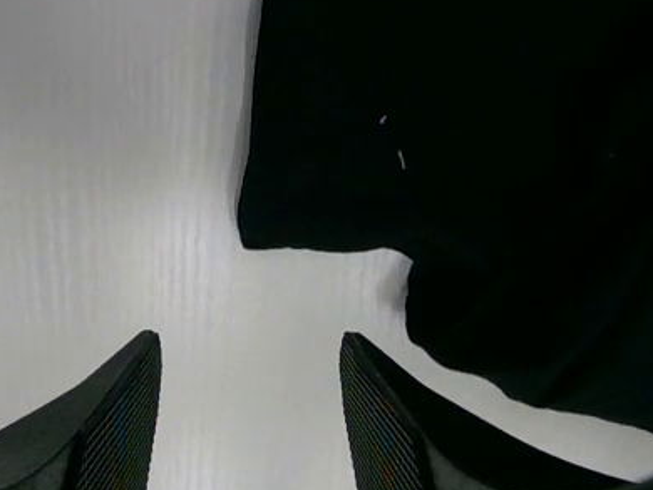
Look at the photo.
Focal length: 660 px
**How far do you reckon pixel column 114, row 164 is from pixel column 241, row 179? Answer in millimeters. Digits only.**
40

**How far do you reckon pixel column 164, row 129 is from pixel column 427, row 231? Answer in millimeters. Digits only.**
91

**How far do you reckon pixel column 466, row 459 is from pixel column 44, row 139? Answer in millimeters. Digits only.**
160

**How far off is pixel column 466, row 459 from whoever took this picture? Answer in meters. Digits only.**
0.082

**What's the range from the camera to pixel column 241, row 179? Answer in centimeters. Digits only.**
21.2

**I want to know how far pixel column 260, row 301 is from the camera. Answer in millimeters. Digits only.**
232

